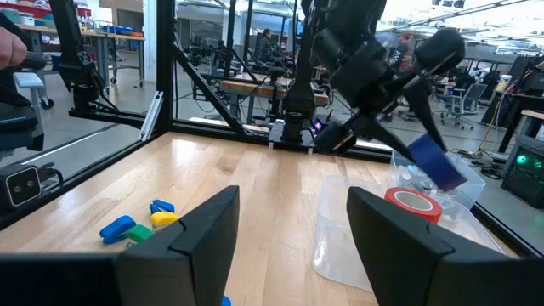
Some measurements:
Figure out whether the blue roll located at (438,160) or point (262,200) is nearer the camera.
the blue roll located at (438,160)
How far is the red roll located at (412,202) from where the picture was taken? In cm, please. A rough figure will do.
approx. 33 cm
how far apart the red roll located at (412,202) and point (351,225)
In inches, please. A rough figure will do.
approx. 11 in
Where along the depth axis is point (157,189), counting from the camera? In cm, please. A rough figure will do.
approx. 47 cm
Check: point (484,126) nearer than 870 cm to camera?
yes
